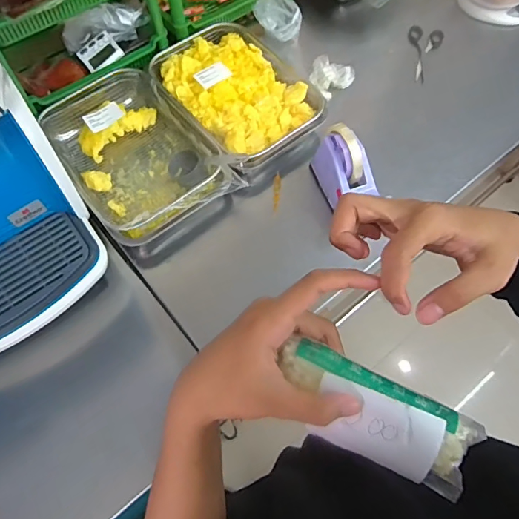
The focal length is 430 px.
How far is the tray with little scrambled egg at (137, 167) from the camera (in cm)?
70.7
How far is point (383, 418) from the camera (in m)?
0.259
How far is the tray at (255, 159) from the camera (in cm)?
75.9
